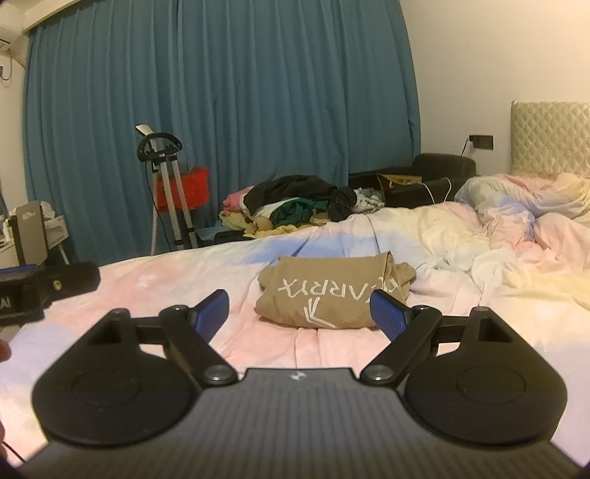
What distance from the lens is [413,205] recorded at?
49.32 inches

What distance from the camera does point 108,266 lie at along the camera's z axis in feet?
2.267

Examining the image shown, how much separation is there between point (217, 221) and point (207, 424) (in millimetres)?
1682

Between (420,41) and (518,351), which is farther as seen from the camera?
(420,41)

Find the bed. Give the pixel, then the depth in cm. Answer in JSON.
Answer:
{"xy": [155, 280], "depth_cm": 62.6}

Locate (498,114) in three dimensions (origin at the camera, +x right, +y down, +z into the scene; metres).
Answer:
(1.153, -0.659, 1.160)

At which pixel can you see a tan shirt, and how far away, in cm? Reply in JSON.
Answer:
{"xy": [328, 294], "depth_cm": 44.4}

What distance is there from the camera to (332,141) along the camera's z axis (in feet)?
5.935

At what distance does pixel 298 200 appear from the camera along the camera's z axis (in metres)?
1.403

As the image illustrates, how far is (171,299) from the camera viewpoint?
547mm

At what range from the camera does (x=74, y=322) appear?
442 millimetres

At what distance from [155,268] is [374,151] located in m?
1.703

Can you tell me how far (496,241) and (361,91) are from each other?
1543 millimetres

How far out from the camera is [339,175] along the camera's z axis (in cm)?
187.2

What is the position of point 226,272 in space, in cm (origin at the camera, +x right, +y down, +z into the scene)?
(-17.3, 10.7, 64.1)

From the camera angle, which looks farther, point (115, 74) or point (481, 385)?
point (115, 74)

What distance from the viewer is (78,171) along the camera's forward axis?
1419 millimetres

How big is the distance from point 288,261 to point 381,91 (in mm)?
1760

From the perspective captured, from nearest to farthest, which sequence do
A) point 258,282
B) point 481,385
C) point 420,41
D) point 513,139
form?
point 481,385, point 258,282, point 513,139, point 420,41
